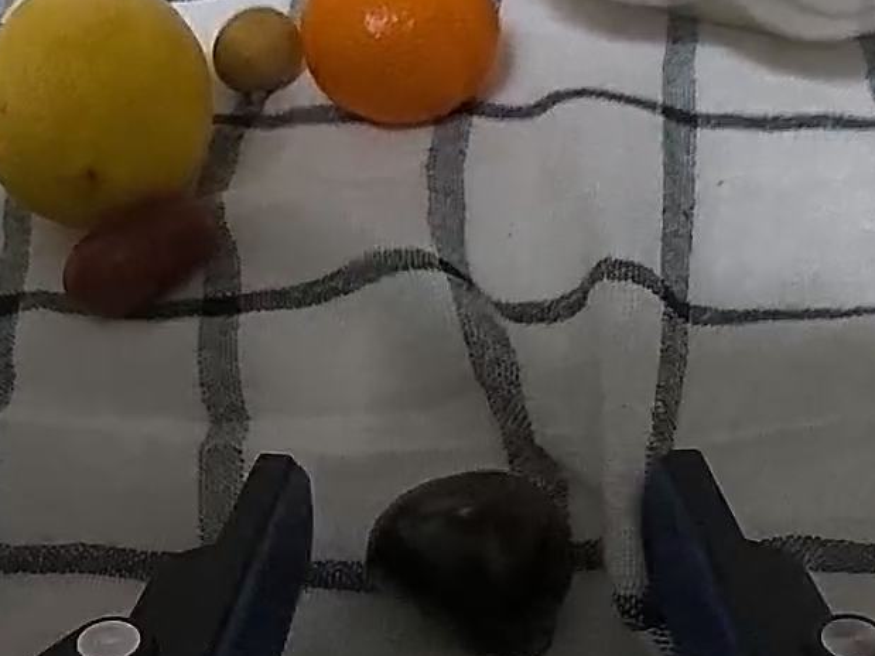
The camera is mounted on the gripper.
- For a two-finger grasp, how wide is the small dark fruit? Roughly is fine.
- 3 cm
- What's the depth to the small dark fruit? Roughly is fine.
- 12 cm
